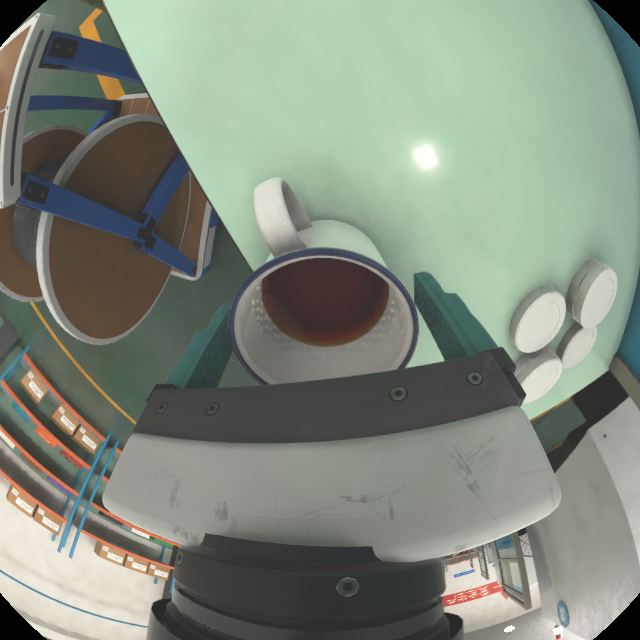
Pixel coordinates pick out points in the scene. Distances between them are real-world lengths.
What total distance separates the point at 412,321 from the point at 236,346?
0.083 metres

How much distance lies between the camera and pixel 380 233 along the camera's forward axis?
6.38 inches

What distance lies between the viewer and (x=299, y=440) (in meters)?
0.052

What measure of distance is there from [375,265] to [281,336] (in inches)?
3.62

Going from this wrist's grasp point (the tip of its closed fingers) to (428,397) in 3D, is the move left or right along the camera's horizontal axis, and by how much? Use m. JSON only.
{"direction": "right", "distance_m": 0.024}

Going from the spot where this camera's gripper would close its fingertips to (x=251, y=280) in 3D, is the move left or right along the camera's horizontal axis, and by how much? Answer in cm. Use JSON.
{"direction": "left", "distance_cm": 2.9}

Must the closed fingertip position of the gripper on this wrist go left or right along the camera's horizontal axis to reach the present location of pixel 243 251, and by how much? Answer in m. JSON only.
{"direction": "left", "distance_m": 0.057}

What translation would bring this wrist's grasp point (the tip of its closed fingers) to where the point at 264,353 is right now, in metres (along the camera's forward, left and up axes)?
(-0.012, 0.033, -0.030)

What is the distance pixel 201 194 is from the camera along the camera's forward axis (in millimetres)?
718

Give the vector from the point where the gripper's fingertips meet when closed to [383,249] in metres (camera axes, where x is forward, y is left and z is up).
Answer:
(0.016, -0.042, 0.038)

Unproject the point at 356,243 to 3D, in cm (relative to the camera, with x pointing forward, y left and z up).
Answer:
(11.8, -1.8, 3.7)

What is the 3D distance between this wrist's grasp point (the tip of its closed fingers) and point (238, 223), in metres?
0.081

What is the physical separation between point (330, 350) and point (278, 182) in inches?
4.42

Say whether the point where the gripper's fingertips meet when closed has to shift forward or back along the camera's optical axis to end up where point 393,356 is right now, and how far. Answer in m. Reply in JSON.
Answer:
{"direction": "back", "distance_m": 0.025}

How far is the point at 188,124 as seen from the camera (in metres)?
0.119

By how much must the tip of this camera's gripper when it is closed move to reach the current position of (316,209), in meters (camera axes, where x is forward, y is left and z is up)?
(0.003, 0.004, 0.061)

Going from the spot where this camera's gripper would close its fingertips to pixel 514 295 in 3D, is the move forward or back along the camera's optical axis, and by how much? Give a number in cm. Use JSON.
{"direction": "forward", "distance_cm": 2.8}

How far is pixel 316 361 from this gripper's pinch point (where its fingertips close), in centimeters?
3.9

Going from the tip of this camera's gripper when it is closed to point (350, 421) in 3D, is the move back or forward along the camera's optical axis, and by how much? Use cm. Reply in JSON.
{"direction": "back", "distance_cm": 9.8}

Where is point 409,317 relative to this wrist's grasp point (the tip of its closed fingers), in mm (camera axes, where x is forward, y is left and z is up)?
(-44, -38, -10)
